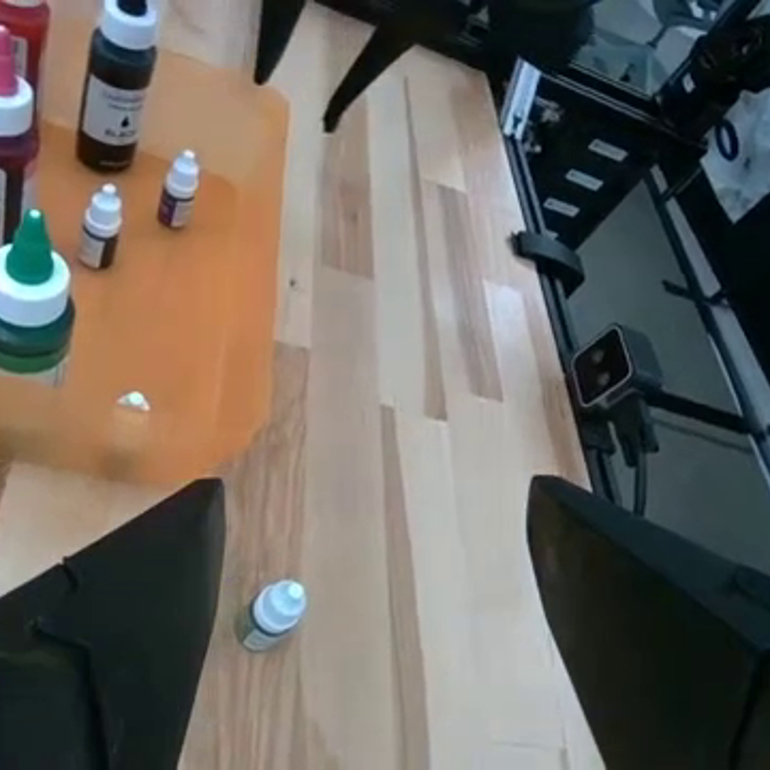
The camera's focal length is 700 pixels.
How far off are the gripper fingertips from the tiny food coloring bottle at (274, 617)?
Answer: 17.7 cm
For alignment with the orange tray at (210, 281), is a left correction of the hand required? Return a boolean.
Answer: True
What's the approach distance from the fingertips to the orange tray at (210, 281)?
Answer: 30.7 cm
